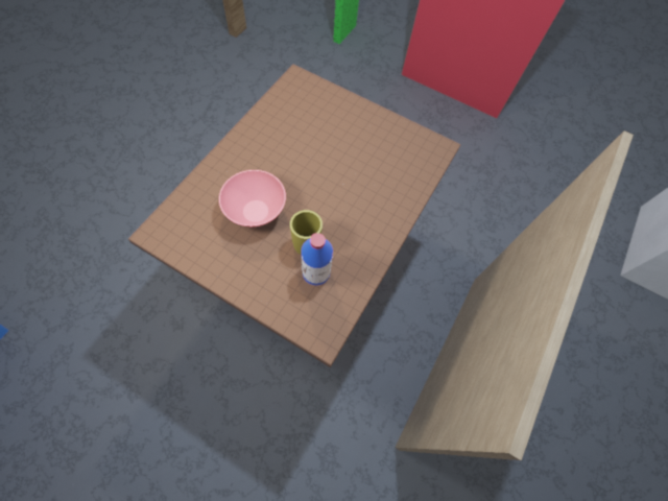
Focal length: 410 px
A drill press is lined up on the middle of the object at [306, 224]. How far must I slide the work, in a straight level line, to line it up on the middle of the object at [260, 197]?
160 mm.
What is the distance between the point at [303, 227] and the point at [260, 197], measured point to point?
152 mm.
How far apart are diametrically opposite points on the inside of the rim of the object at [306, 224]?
65 mm.
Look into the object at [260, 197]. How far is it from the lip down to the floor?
66 mm.
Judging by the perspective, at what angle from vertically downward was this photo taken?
25°.
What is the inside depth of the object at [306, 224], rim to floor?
101 mm.
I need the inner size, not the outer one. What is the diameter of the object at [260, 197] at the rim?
153 mm.
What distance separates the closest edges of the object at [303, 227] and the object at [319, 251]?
9 mm.
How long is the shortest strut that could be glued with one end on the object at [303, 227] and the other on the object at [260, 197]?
45 mm.
